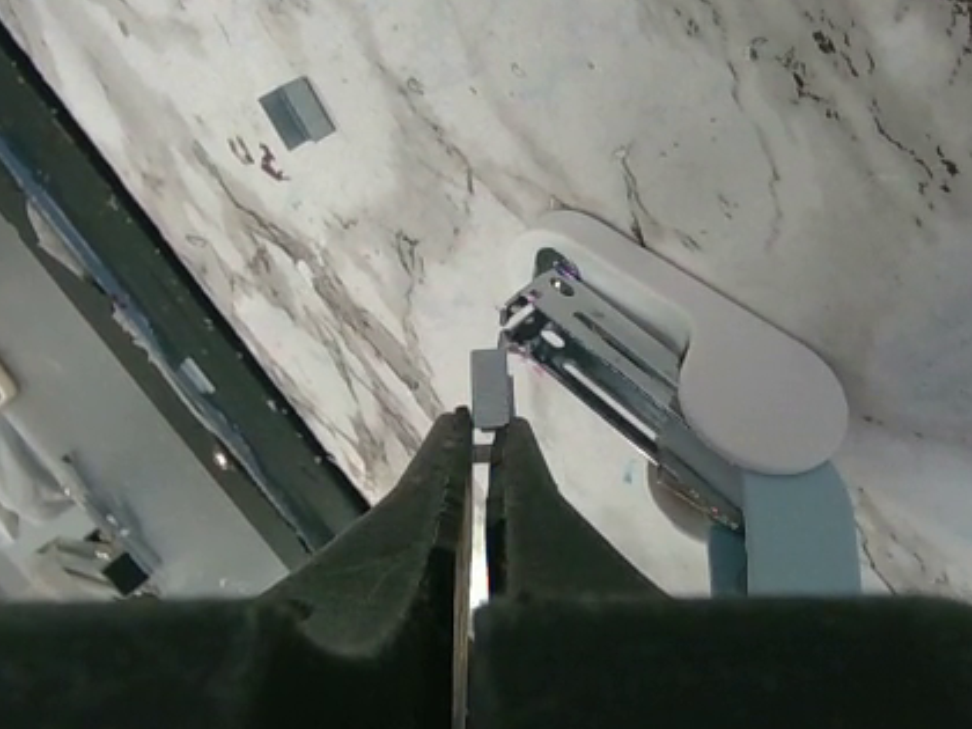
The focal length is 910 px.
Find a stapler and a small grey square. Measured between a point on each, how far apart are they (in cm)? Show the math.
Stapler: pixel (709, 389), depth ≈ 13.8 cm
Small grey square: pixel (292, 107), depth ≈ 20.0 cm
Difference in the image plane ≈ 9.8 cm
Depth difference = 20.0 − 13.8 = 6.2 cm
Distance = √(difference in the image plane² + depth difference²) = √(9.8² + 6.2²) = 11.6 cm
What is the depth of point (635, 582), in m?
0.083
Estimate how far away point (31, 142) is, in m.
0.331
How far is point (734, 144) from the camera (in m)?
0.131
